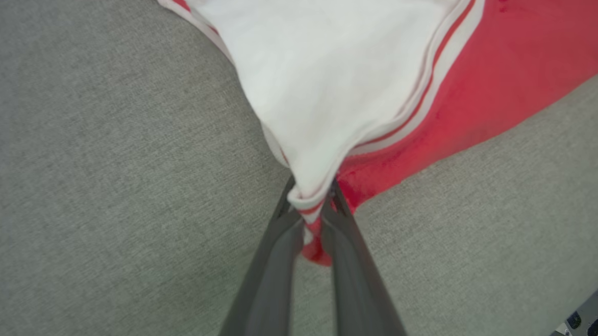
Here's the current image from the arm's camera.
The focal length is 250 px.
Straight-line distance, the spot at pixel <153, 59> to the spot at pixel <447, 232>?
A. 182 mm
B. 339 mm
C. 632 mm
A.
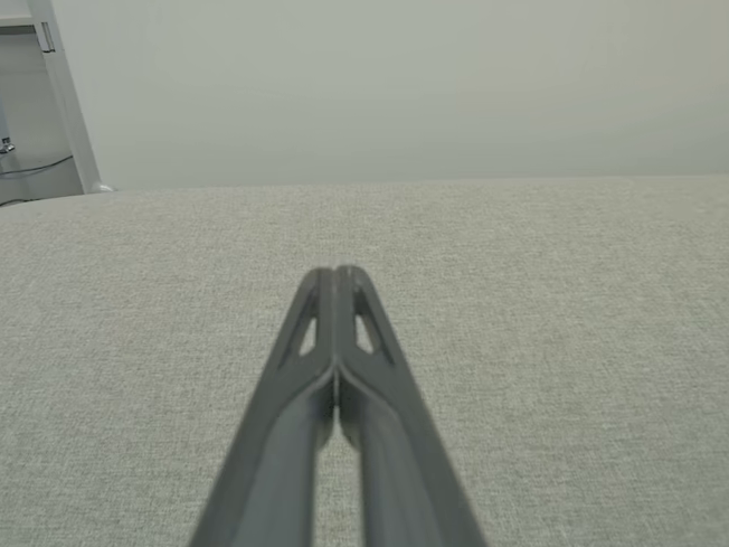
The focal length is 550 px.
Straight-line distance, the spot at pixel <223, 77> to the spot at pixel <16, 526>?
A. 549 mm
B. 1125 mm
A.
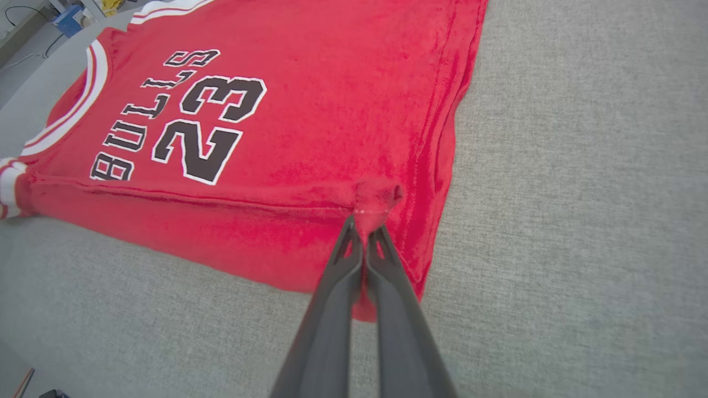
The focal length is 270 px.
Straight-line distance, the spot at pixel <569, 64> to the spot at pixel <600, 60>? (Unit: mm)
18 mm
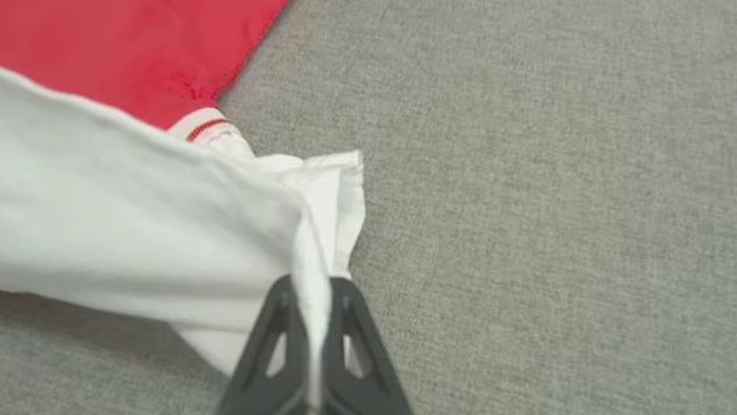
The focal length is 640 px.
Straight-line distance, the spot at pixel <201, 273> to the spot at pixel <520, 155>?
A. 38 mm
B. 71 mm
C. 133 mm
C.
